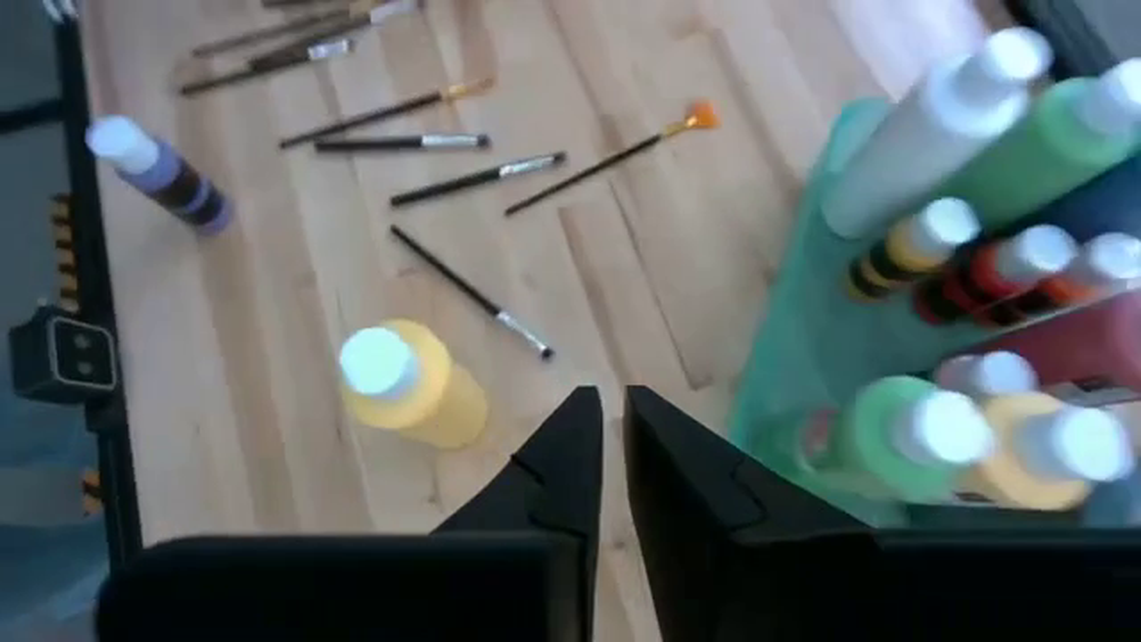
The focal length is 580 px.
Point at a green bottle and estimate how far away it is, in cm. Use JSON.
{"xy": [1072, 139], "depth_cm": 27.8}
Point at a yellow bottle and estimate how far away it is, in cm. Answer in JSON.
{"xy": [414, 395], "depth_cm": 24.2}
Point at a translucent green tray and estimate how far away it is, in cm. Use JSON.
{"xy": [833, 341], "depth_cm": 39.2}
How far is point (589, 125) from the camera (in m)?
0.440
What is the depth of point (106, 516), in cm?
35.8
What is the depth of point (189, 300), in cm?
40.1
